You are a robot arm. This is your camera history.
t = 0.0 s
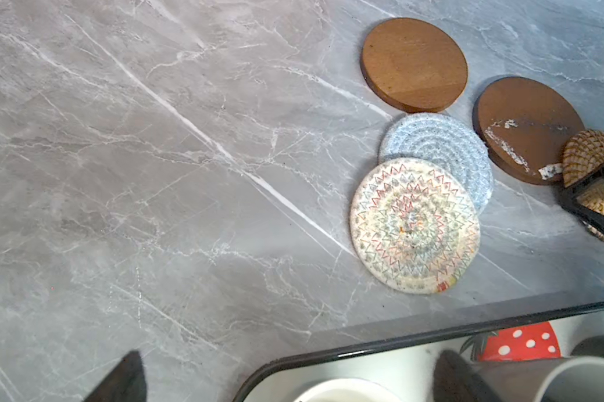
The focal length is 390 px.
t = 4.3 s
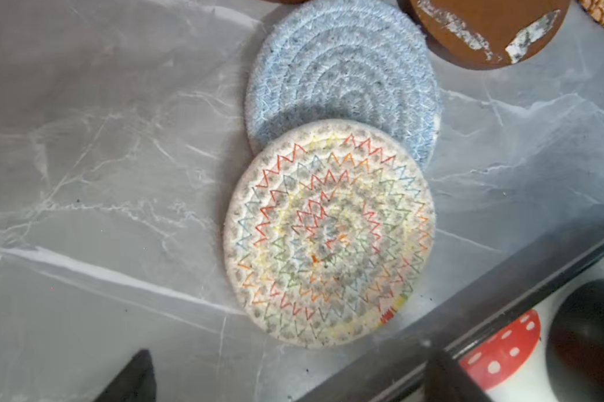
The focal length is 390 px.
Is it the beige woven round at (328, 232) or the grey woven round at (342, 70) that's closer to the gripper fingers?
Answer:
the beige woven round
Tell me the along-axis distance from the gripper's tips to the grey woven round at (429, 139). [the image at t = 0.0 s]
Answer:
10.6 inches
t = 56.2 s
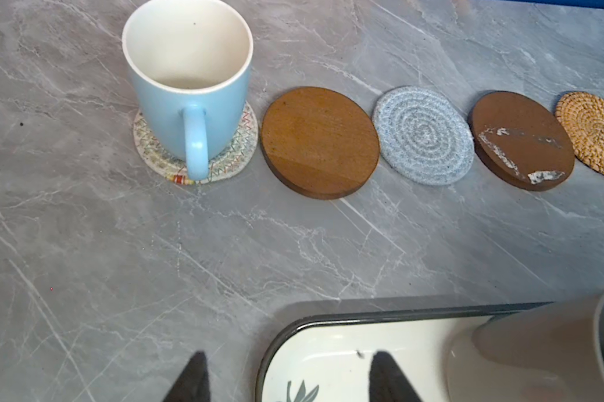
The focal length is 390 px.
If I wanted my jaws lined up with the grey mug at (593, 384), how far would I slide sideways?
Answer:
right by 5.4 inches
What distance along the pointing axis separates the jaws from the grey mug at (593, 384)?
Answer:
1.9 inches
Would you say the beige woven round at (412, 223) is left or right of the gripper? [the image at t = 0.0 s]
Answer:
right
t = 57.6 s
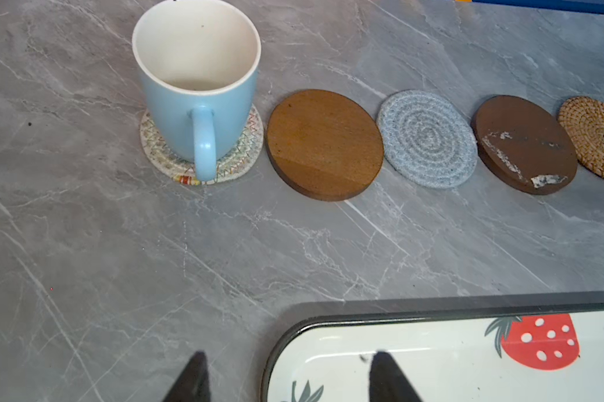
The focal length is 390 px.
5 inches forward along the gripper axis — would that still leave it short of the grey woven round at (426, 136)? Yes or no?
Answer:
yes
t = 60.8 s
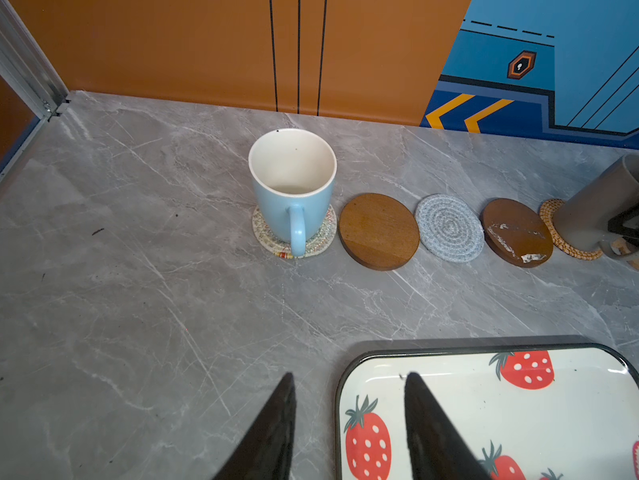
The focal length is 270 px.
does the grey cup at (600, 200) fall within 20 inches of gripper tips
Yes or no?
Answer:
yes
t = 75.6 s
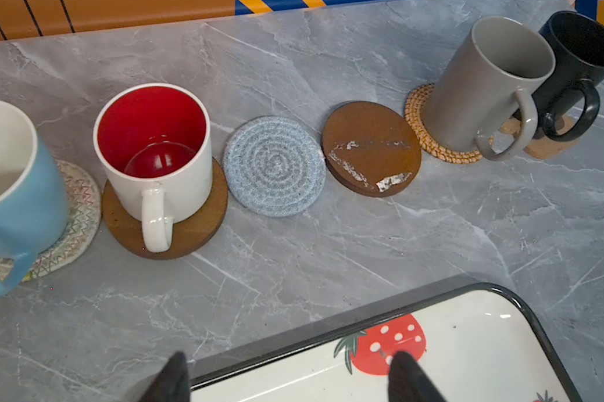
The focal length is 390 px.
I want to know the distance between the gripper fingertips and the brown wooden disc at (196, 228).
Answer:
10.4 inches
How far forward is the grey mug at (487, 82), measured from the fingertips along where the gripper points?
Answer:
11.1 inches
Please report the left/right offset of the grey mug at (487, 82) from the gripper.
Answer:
right by 7.2 inches
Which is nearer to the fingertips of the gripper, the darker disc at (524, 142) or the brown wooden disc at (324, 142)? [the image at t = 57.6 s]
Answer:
the brown wooden disc
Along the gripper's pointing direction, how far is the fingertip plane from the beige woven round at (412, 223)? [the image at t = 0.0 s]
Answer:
7.9 inches
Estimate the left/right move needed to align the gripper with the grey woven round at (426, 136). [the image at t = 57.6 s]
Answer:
right by 5.4 inches
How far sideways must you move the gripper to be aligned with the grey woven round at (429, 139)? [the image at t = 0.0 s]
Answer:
right by 5.2 inches
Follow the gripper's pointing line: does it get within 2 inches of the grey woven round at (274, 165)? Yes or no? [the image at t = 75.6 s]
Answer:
no
